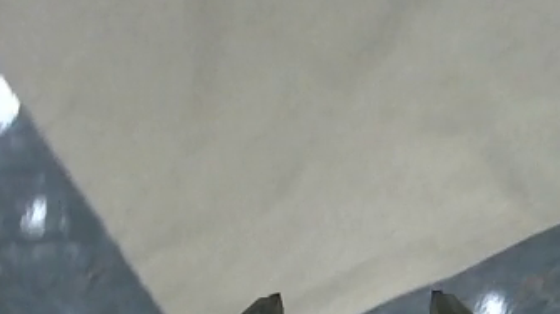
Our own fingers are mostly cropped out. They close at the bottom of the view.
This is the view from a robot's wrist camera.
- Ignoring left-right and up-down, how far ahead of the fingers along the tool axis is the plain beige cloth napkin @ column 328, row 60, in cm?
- 13.3 centimeters
